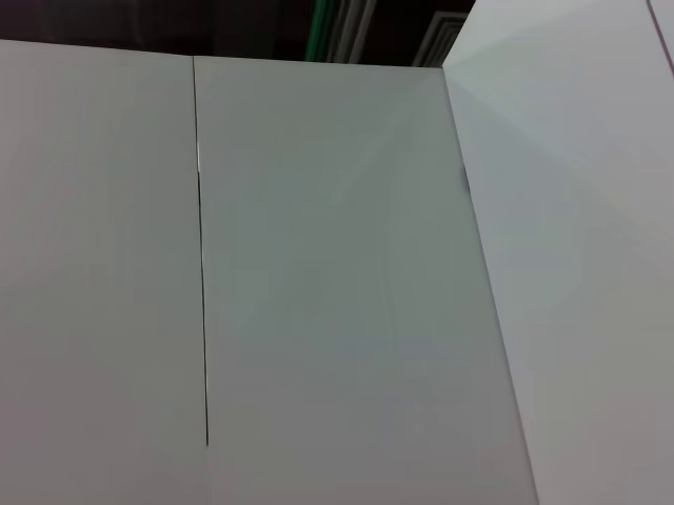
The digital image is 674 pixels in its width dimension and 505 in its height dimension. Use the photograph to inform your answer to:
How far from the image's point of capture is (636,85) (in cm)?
57.9

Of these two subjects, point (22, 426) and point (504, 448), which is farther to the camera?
point (504, 448)

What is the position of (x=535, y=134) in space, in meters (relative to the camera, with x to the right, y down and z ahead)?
(0.220, -0.138, 0.736)

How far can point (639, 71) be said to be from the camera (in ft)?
1.887

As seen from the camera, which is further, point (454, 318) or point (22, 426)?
point (454, 318)

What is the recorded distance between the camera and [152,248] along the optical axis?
2.404ft

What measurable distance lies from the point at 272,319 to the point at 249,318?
0.027 metres

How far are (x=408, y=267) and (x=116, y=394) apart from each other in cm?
37.3

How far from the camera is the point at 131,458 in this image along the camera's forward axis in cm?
63.5

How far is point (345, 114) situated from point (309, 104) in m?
0.052

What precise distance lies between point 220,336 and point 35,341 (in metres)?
0.185

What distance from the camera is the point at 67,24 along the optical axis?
3.214 metres

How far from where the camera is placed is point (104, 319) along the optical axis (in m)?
0.685

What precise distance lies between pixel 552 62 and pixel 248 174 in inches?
14.94

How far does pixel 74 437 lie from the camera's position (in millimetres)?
628

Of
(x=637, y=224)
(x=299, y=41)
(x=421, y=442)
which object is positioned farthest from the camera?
(x=299, y=41)

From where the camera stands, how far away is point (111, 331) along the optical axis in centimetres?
68.1

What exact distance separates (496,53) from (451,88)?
4.83 inches

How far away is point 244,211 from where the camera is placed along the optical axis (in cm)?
78.3

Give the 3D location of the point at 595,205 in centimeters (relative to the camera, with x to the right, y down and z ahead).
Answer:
(25.0, -4.8, 64.0)

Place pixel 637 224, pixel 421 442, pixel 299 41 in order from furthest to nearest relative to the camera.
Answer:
pixel 299 41 > pixel 421 442 > pixel 637 224

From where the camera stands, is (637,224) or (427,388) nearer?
(637,224)

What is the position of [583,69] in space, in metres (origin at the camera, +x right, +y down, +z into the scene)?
(0.244, -0.187, 0.654)
